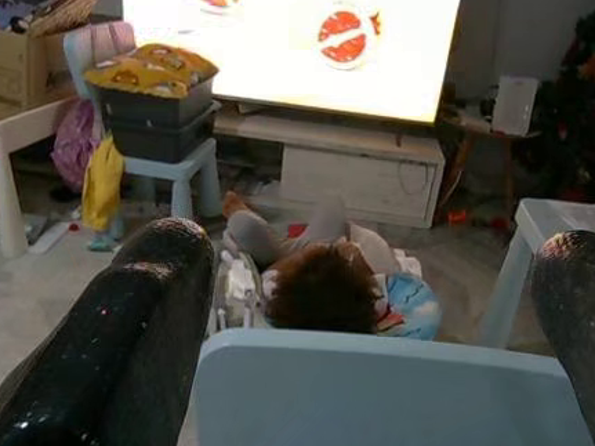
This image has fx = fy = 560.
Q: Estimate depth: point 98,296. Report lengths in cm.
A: About 7.4 centimeters
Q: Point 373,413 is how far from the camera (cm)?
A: About 47.5 centimeters
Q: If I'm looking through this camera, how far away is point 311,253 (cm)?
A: About 101.4 centimeters
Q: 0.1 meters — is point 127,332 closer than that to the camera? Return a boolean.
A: True
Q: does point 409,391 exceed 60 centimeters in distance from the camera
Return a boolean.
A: False
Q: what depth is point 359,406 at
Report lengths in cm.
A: About 47.4 centimeters
